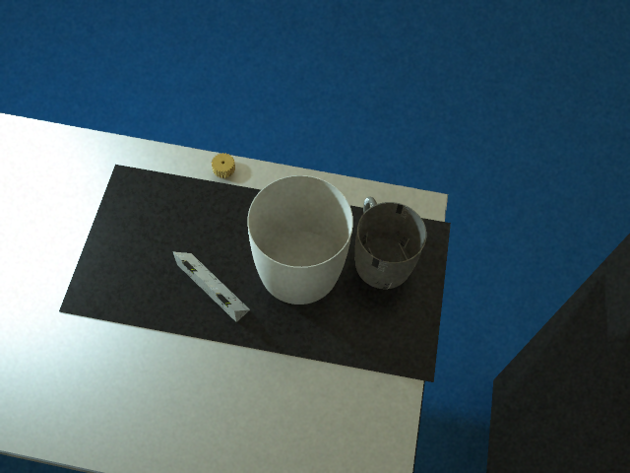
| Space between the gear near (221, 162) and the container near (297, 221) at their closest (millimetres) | 133 |
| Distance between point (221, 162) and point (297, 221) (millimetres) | 168 |
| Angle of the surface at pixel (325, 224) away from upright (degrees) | 6 |
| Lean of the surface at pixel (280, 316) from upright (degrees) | 90 |
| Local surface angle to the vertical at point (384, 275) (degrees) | 2 |
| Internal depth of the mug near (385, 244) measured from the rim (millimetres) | 98 |
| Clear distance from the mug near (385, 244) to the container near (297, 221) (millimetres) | 11 |
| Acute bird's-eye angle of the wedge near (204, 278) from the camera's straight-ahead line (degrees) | 49 |
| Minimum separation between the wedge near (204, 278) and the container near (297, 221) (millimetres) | 38 |
